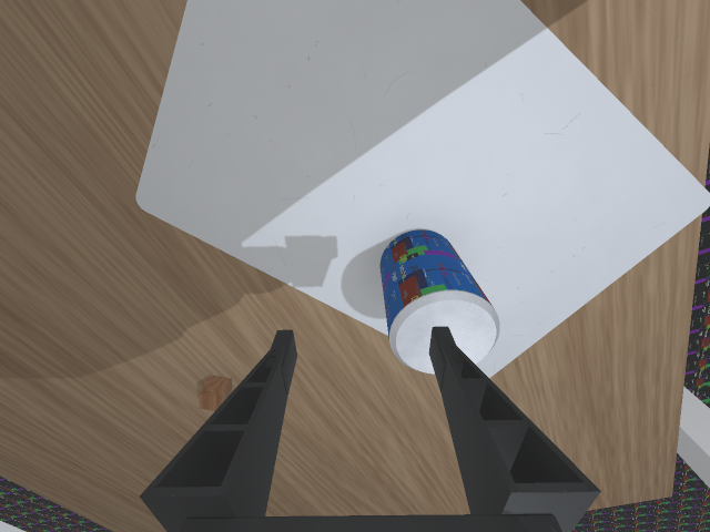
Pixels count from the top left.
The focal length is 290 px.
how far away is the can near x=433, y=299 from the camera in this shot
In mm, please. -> Around 177 mm.
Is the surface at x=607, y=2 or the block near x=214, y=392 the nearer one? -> The surface at x=607, y=2.
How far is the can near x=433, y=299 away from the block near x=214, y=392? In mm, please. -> Around 314 mm.
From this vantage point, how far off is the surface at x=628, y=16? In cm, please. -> Around 19.4 cm.
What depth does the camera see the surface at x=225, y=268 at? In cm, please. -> Around 29.5 cm.
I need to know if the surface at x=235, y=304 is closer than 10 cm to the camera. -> No.
